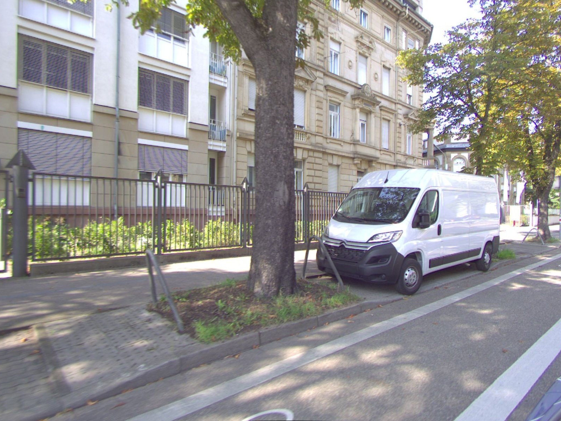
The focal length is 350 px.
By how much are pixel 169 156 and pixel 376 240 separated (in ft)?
35.8

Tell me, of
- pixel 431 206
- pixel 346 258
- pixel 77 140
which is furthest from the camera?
pixel 77 140

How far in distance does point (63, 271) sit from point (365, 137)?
20.9 m

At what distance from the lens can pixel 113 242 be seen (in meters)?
9.69

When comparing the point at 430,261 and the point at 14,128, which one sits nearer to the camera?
the point at 430,261

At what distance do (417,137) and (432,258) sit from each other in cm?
2401

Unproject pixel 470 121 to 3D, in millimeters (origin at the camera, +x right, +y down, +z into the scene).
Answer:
(7129, -3214, 12854)

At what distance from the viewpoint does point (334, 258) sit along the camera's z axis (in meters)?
6.73

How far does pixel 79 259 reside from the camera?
7.58 m

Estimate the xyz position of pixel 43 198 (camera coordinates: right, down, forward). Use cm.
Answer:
(-797, -39, 1194)

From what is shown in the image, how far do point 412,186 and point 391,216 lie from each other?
771 mm

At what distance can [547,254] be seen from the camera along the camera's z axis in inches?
488

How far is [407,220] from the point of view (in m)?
6.47

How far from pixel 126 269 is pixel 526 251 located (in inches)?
547

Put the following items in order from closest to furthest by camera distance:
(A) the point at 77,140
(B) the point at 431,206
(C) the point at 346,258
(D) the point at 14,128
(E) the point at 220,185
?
(C) the point at 346,258, (B) the point at 431,206, (E) the point at 220,185, (D) the point at 14,128, (A) the point at 77,140

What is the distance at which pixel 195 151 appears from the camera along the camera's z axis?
611 inches

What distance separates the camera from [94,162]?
507 inches

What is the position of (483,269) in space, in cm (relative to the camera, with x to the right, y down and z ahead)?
(539, 151, 911)

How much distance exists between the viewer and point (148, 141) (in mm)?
14177

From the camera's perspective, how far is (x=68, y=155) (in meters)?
12.4

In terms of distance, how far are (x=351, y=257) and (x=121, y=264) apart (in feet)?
16.6

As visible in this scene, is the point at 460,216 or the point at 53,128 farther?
the point at 53,128
